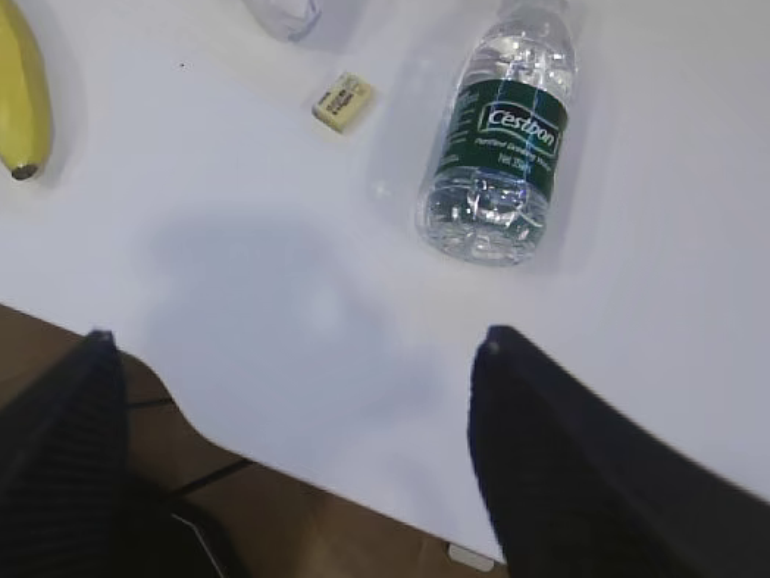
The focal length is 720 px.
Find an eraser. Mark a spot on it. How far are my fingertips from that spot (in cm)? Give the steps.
Where the fingertips would meet: at (295, 348), depth ≈ 12.1 cm
Eraser: at (341, 102), depth ≈ 41.8 cm
Ahead = object depth - fingertip depth = 41.8 - 12.1 = 29.7 cm
Right of the fingertips ≈ 2.4 cm
Down from the fingertips ≈ -8.0 cm
Distance = √(ahead² + right² + down²) = √(29.7² + 2.4² + (-8.0)²) = 30.9 cm
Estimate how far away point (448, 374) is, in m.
0.367
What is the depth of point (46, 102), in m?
0.413
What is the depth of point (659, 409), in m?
0.359
